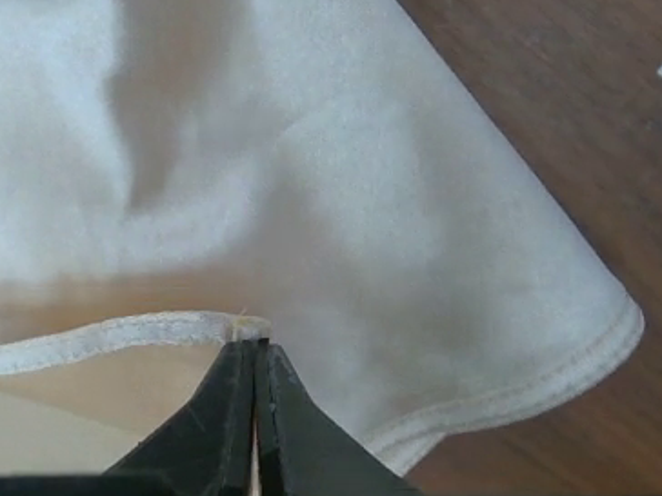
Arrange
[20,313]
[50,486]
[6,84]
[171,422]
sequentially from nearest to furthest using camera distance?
[50,486], [171,422], [6,84], [20,313]

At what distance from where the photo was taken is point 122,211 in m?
0.151

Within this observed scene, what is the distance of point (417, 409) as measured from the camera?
0.573 ft

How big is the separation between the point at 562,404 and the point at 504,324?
0.029 meters

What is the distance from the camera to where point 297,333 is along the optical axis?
165mm

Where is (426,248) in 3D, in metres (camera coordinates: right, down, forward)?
(0.020, 0.000, 0.157)

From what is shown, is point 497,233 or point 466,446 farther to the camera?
point 466,446

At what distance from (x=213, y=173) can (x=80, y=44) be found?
0.036 meters

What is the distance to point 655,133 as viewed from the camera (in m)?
0.152

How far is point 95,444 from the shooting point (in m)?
0.180

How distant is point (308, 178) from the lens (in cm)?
14.9

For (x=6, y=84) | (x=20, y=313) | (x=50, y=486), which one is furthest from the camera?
(x=20, y=313)

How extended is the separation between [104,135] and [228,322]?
5.0 cm

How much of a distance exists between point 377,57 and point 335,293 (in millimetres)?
52

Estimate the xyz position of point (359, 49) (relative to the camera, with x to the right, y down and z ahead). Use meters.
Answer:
(0.005, -0.038, 0.140)

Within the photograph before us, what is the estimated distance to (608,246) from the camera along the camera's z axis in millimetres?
161

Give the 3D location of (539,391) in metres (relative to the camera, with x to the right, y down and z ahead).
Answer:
(0.049, 0.034, 0.172)

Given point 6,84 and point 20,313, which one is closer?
point 6,84

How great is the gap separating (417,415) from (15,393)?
0.330 ft

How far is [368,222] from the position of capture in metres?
0.153

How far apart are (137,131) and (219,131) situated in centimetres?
1.7

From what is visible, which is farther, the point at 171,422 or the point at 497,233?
the point at 497,233

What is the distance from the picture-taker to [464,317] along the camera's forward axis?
165 millimetres
